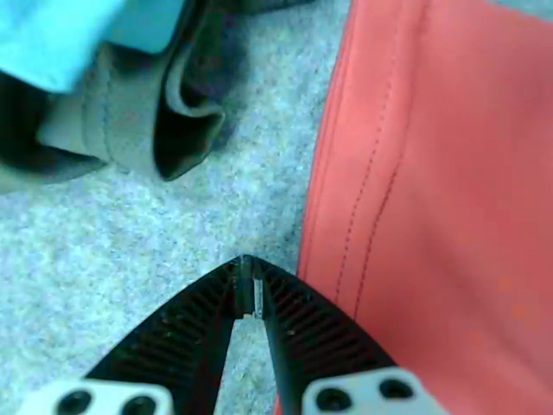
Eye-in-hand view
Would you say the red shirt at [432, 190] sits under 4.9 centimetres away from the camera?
No.
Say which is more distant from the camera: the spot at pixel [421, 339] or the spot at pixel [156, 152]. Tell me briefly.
It would be the spot at pixel [421, 339].
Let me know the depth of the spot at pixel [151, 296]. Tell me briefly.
Roughly 12.5 centimetres.
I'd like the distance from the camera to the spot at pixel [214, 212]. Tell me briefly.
It's roughly 11.8 centimetres from the lens.
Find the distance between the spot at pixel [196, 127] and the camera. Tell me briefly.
Around 10.5 centimetres.
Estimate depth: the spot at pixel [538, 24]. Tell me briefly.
I'd say 10.3 centimetres.
